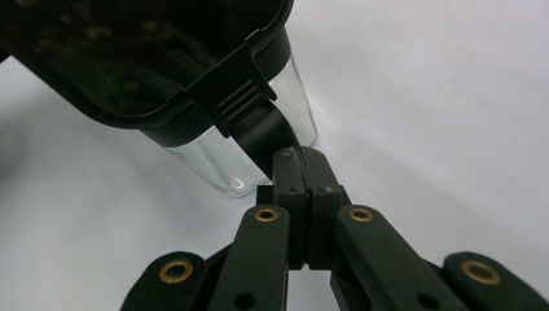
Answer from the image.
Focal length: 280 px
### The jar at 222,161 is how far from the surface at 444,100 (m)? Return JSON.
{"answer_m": 0.130}

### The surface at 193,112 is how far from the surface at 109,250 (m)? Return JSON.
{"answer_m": 0.137}

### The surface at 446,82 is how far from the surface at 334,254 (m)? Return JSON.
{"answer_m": 0.144}

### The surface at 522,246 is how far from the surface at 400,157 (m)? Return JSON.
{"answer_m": 0.063}

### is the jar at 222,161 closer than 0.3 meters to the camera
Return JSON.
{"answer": true}

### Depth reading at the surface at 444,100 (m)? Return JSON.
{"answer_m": 0.161}

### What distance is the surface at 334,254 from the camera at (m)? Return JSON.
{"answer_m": 0.075}

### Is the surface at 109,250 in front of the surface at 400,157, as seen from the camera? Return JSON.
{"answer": false}

